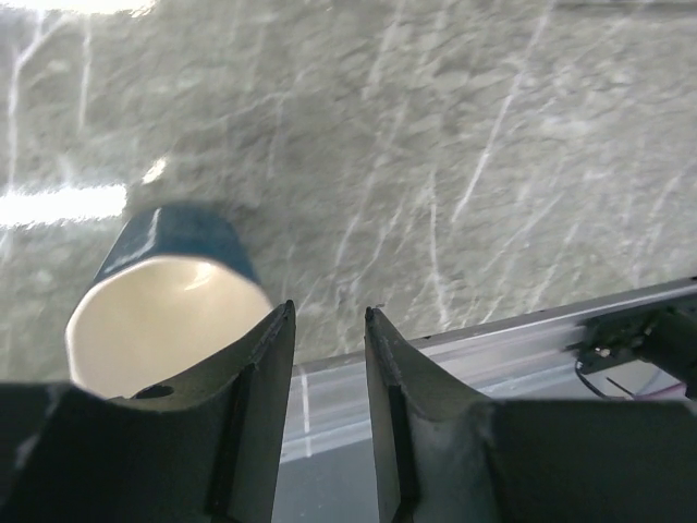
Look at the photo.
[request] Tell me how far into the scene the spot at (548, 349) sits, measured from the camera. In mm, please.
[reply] 437
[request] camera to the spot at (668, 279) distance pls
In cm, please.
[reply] 46.3
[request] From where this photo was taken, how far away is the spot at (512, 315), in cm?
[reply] 40.0
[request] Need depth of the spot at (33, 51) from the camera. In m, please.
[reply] 0.209
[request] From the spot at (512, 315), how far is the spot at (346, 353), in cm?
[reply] 16.5
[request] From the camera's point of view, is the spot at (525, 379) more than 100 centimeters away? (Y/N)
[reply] N
